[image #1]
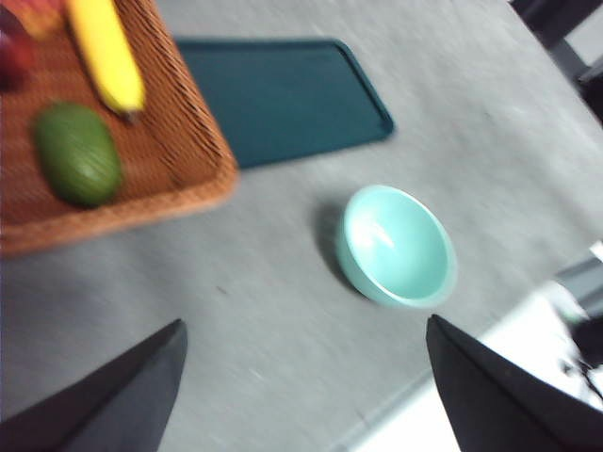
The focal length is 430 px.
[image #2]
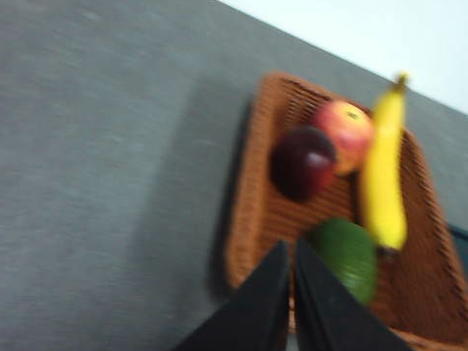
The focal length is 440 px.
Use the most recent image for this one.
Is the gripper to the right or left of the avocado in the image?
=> Left
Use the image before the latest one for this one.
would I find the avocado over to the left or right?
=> Left
